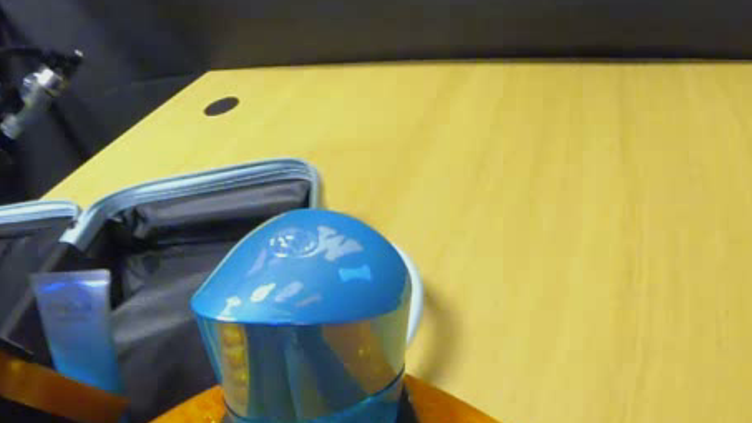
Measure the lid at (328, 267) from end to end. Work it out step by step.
Physical size ≈ 3.6 cm
Edge pixels: (218, 267), (404, 267)
Apparent size = 404 - 218 = 186 px
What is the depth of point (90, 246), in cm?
45.2
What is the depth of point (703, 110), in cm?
47.3
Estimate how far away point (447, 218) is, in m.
0.456
